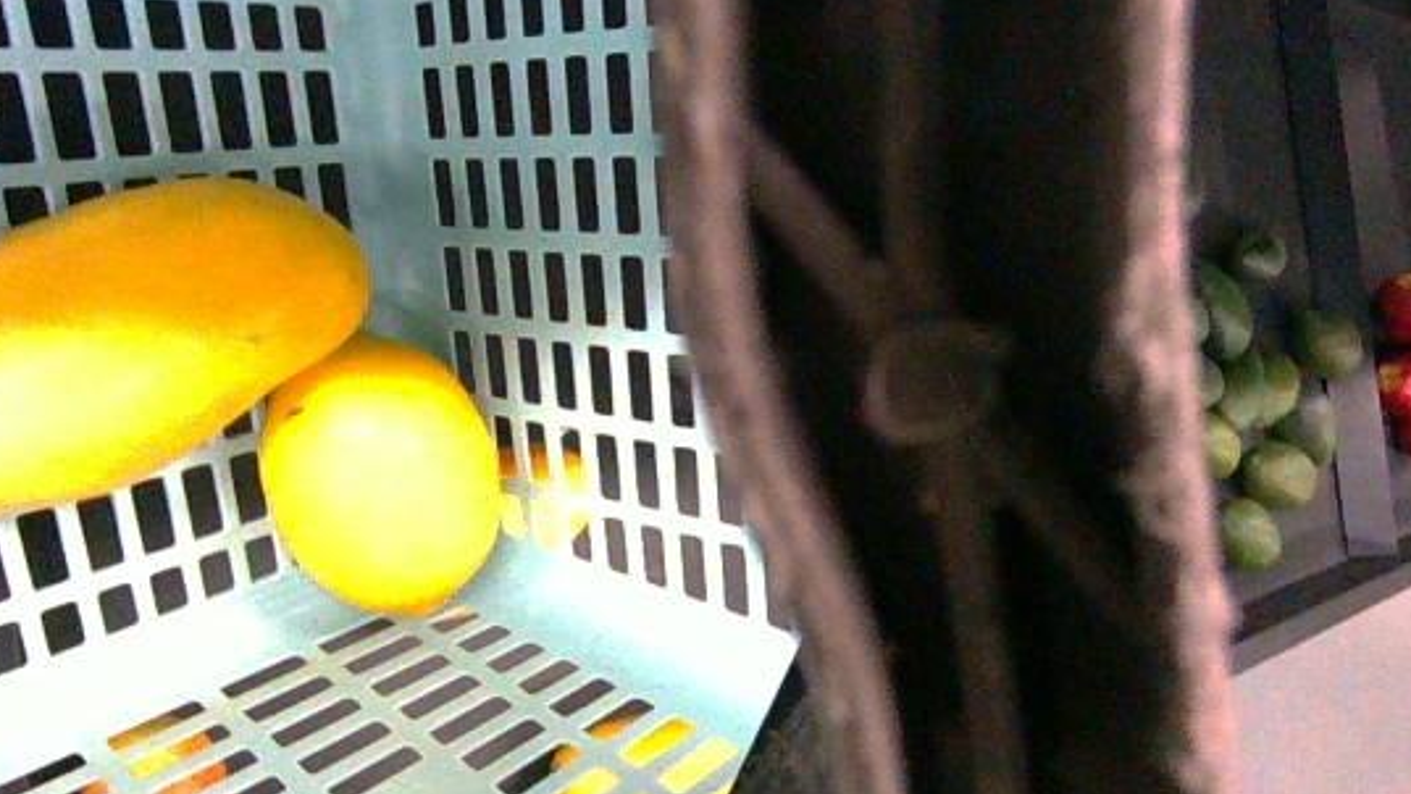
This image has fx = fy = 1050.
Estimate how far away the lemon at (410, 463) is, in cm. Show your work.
Physical size ≈ 6.6 cm
Edges: (285, 545), (481, 417)
Apparent size = sqrt((481 - 285)^2 + (545 - 417)^2) = 234 px
Distance = focal length * physical size / apparent size = 1050 * 6.6 / 234 = 29.6 cm
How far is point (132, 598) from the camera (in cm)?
30.2
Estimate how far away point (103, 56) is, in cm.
27.6
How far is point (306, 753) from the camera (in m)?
0.281
